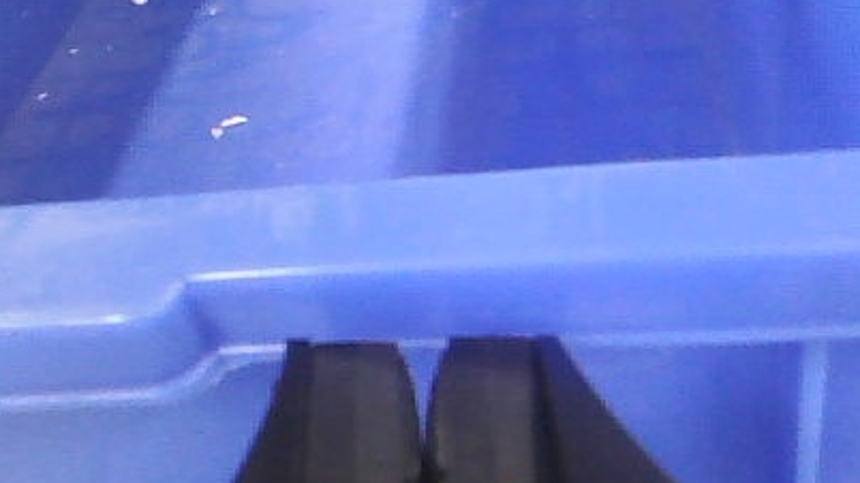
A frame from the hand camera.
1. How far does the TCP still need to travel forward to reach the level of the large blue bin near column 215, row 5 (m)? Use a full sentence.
The gripper's remaining advance to be level with the large blue bin near column 215, row 5 is 0.420 m.
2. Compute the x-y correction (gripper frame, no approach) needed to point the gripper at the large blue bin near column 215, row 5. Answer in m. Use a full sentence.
To center the large blue bin near column 215, row 5 on the tool axis, the gripper moves 0.099 m to the left and 0.064 m down.
